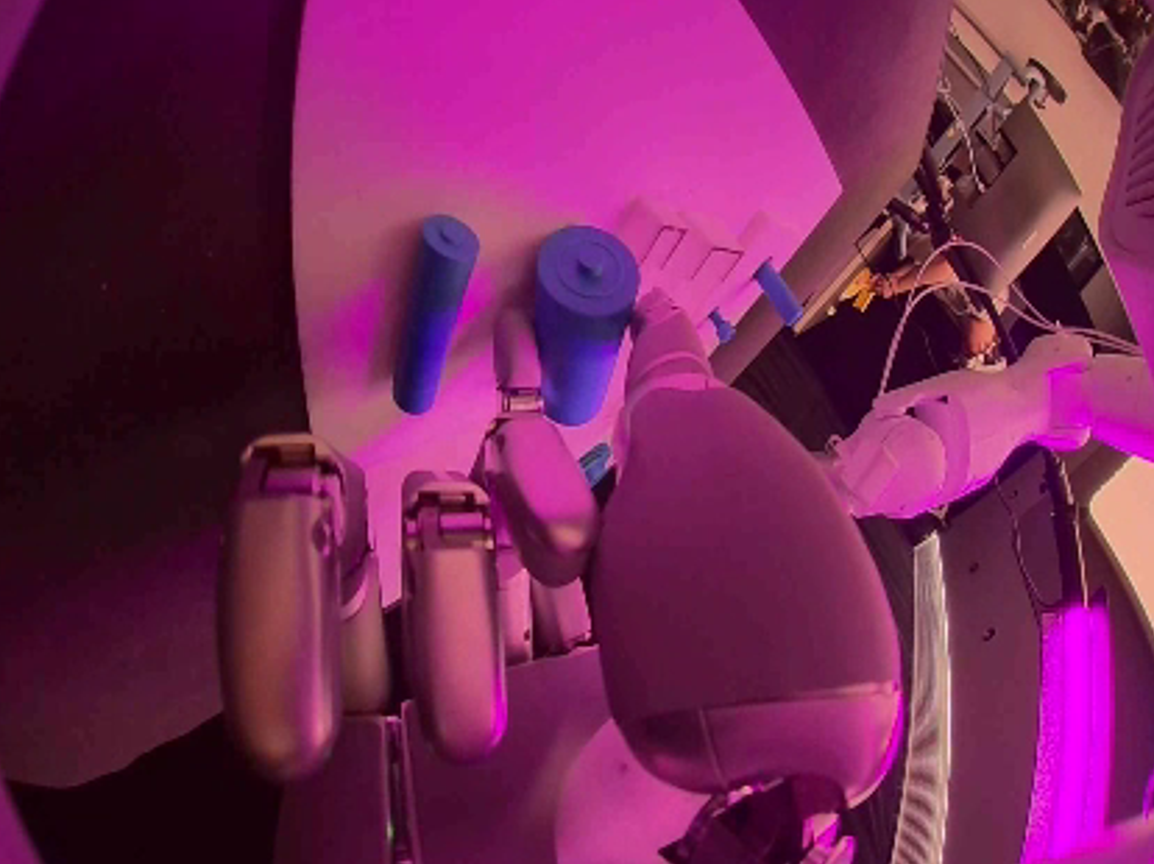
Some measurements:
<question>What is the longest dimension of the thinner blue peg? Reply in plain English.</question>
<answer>Measured along its longest side, the thinner blue peg is about 5.0 cm.</answer>
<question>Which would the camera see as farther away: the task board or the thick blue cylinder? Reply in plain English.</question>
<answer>Between the thick blue cylinder and the task board, the one that lies farther from the camera is the thick blue cylinder.</answer>
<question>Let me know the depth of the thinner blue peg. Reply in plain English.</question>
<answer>The thinner blue peg sits 8.4 cm from the camera.</answer>
